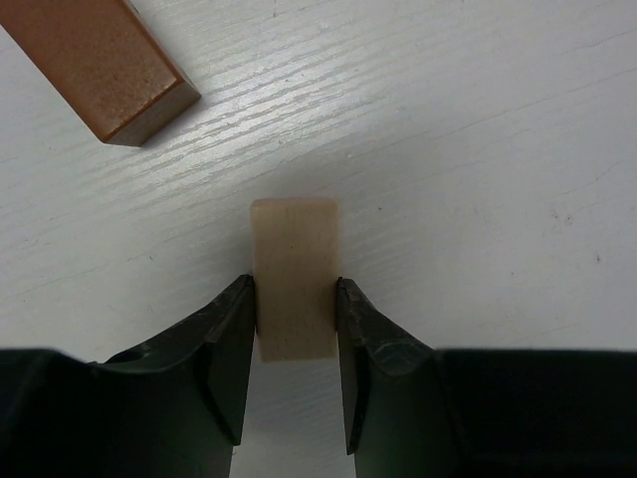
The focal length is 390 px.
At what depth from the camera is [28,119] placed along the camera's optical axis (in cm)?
13.1

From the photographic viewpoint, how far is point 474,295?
0.16m

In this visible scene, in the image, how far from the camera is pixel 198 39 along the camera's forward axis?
0.430ft

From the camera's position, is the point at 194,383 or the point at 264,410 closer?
the point at 194,383

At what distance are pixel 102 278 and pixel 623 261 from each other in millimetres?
210

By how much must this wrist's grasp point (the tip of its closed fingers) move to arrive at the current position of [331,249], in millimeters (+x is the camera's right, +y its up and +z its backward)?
(13, 14, 10)

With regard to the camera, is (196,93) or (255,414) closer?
(196,93)

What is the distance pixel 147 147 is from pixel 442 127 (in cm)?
10.7

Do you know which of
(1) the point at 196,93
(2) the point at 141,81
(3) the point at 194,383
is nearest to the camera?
(3) the point at 194,383

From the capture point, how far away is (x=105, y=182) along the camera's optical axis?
13.8 centimetres

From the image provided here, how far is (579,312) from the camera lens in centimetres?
16.5

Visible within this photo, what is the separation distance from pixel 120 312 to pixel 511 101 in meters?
0.17

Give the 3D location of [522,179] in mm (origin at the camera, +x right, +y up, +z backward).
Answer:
(82, 25, -151)

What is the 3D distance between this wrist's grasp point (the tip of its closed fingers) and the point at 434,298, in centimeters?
5.6

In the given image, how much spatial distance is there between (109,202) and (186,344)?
0.08m

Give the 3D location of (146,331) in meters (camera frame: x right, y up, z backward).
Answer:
(-0.064, -0.034, -0.150)

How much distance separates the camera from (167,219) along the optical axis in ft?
0.47

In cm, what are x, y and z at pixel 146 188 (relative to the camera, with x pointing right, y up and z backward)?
(-5.9, 1.9, -14.0)

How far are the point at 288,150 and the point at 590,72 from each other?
117mm

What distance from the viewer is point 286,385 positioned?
160 mm

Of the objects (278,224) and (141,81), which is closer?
(141,81)

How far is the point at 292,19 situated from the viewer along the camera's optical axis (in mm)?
132

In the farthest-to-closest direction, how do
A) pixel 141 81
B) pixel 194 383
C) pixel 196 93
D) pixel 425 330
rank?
pixel 425 330
pixel 196 93
pixel 141 81
pixel 194 383

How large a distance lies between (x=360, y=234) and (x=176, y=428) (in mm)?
102

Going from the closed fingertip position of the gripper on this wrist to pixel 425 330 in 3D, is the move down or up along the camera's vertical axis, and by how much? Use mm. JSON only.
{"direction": "down", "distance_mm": 19}

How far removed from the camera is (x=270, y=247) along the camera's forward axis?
0.449ft

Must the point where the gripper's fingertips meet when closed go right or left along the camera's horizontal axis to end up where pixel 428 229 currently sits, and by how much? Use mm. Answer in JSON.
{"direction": "right", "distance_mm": 51}
